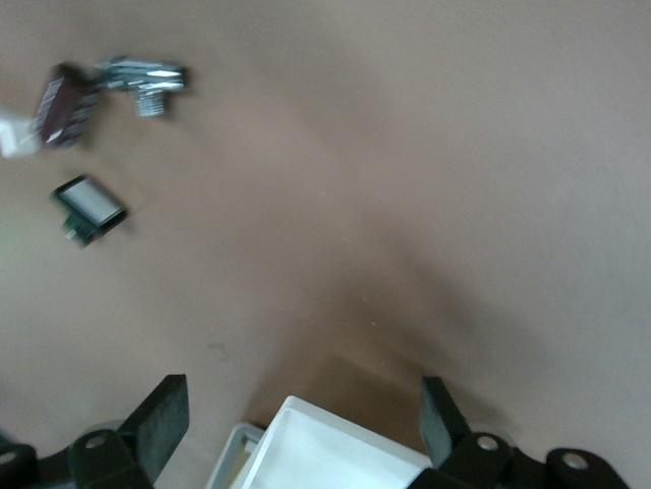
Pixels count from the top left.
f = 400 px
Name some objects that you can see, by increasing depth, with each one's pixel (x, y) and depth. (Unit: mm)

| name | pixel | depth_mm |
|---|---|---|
| metal pipe tee fitting | [150, 84] | 271 |
| dark brown packaged bar | [69, 98] | 285 |
| white plastic object | [305, 445] | 304 |
| white plastic object | [18, 139] | 321 |
| white plastic object | [243, 439] | 447 |

